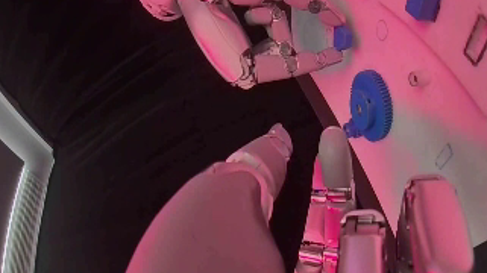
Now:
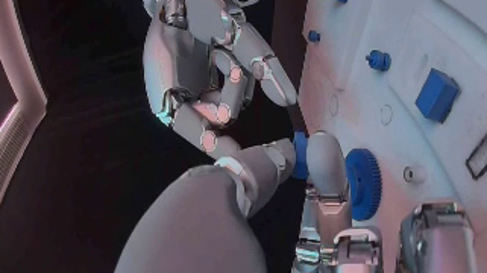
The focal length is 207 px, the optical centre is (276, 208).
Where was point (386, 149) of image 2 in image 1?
[388, 63]
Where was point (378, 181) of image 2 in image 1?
[387, 96]
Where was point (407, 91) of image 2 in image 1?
[396, 1]
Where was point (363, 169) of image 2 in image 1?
[371, 89]
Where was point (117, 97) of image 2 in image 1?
[119, 113]
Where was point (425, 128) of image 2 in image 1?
[419, 30]
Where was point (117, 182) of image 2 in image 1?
[141, 189]
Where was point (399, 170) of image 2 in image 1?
[404, 78]
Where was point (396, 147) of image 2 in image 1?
[398, 58]
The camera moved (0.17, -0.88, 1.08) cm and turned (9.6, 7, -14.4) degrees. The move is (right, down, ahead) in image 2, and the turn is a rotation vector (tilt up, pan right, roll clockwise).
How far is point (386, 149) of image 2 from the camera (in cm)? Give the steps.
In image 1: (388, 63)
Lens distortion: too large to triangulate
Depth by eye: about 16.8 cm
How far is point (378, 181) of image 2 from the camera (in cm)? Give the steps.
In image 1: (387, 96)
Lens distortion: too large to triangulate
Depth by eye: about 17.7 cm
